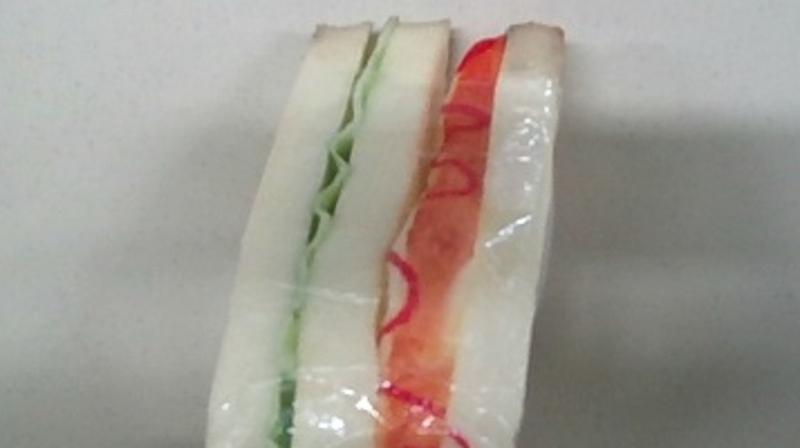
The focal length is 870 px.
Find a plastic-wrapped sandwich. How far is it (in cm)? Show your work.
Location: (364, 413)
Opposite edges: (213, 385), (517, 429)
Span in pixels = sqrt((517 - 213)**2 + (429 - 385)**2) = 307 px
True span ~ 4.7 cm
Distance from the camera = focal length * true span / span in pixels = 870 * 4.7 / 307 = 13.3 cm
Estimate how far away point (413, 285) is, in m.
0.140
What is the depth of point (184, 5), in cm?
18.3
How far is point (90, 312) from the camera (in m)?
0.205
